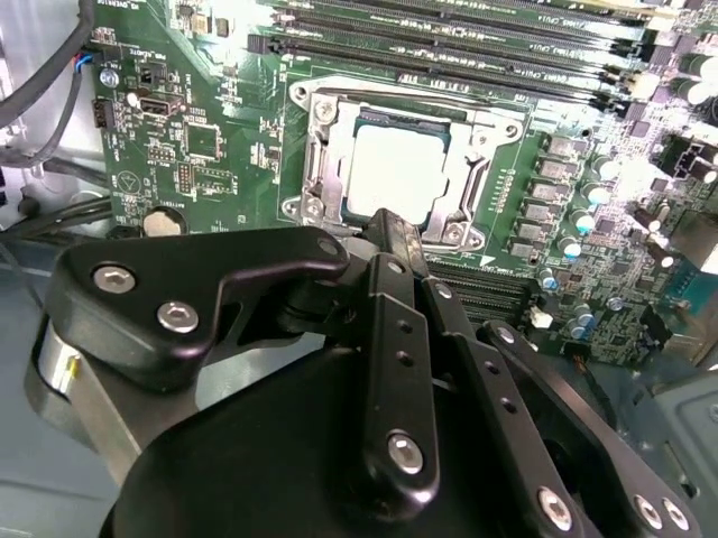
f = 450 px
the cpu @ 398,175 z distance from camera = 0.20 m.
point 18,241 distance to camera = 0.27 m.
the motherboard socket @ 316,168 observed depth = 0.21 m.
depth reading for point 51,436 = 0.17 m.
camera-to-point 506,129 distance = 0.20 m.
more distant: point 625,376 or point 111,93 = Point 625,376.
